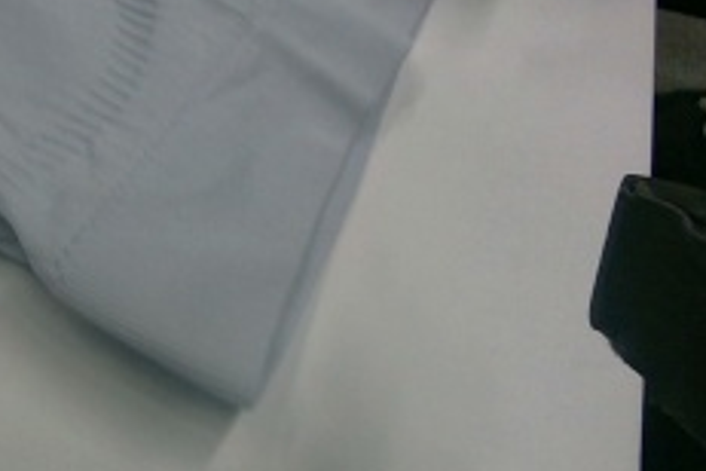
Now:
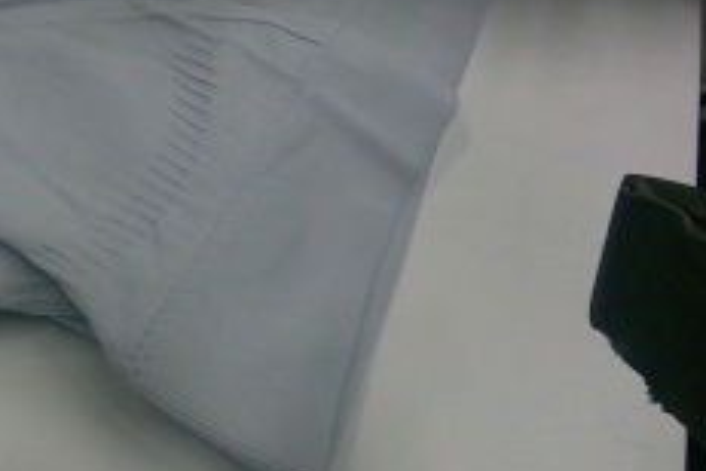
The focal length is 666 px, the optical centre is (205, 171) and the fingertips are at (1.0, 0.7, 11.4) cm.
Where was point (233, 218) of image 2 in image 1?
[174, 140]
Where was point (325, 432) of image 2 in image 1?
[263, 344]
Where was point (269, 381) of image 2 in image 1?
[204, 291]
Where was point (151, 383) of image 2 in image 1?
[75, 289]
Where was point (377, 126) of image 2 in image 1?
[328, 62]
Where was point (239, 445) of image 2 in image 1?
[166, 349]
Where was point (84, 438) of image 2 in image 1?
[9, 359]
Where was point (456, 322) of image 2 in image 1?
[408, 251]
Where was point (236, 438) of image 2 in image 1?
[163, 343]
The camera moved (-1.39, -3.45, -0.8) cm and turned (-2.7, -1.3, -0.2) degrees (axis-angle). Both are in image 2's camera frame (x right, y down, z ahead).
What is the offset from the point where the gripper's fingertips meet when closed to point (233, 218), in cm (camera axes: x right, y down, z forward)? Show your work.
Same point in image 1: (174, 140)
Lens distortion: small
With the camera's turn undone = (174, 140) rotated by (2.7, 1.3, 0.2) degrees = (189, 108)
Parallax in y = 108 - 218 = -110 px
Pixels from centre = 108 - 171 = -63 px
Depth = (focal length * move down - pixels from centre * move ahead) / parallax = (666 * (-3.45) - (-63) * (-0.8)) / (-110) = (-2297.7 - 50.4) / (-110) = -2348.1 / (-110) = 21.3 cm
Right of the camera = (x - centre x) * depth / focal length = (233 - 205) * 21.3 / 666 = 0.9 cm
Down from the camera = (y - centre y) * depth / focal length = (218 - 171) * 21.3 / 666 = 1.5 cm
Offset = (right, down, depth) - fingertips = (0.9, 1.5, 21.3) - (1.0, 0.7, 11.4) = (-0.1, 0.8, 9.9) cm
Is that point where the fingertips would close? no
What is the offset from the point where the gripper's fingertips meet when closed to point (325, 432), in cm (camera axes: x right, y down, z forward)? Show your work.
Same point in image 1: (263, 344)
Lens distortion: small
With the camera's turn undone = (263, 344) rotated by (2.7, 1.3, 0.2) degrees = (277, 311)
Parallax in y = 311 - 432 = -121 px
Pixels from centre = 311 - 171 = 140 px
Depth = (focal length * move down - pixels from centre * move ahead) / parallax = (666 * (-3.45) - 140 * (-0.8)) / (-121) = (-2297.7 - (-112)) / (-121) = -2185.7 / (-121) = 18.1 cm
Right of the camera = (x - centre x) * depth / focal length = (325 - 205) * 18.1 / 666 = 3.3 cm
Down from the camera = (y - centre y) * depth / focal length = (432 - 171) * 18.1 / 666 = 7.1 cm
Offset = (right, down, depth) - fingertips = (3.3, 7.1, 18.1) - (1.0, 0.7, 11.4) = (2.3, 6.4, 6.7) cm
Is that point where the fingertips would close? no
